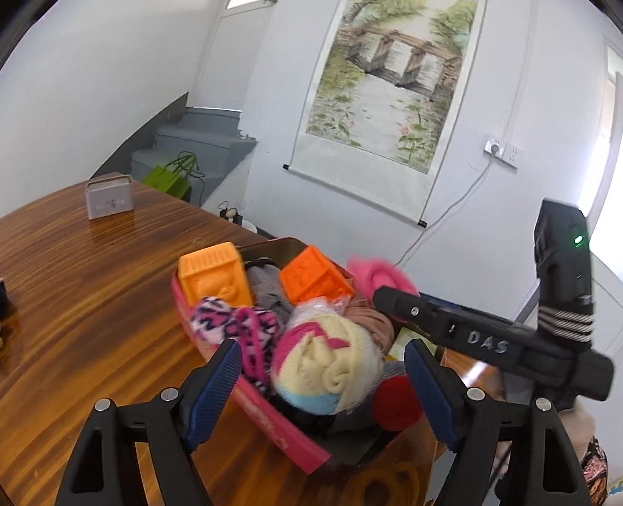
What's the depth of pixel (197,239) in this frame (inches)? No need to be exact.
16 in
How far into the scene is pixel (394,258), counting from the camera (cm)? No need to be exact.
120 cm
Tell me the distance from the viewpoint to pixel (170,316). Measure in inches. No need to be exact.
10 in
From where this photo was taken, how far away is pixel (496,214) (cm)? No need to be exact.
88 cm
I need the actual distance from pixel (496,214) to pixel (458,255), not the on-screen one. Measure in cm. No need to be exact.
26 cm
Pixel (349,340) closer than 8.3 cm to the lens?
no
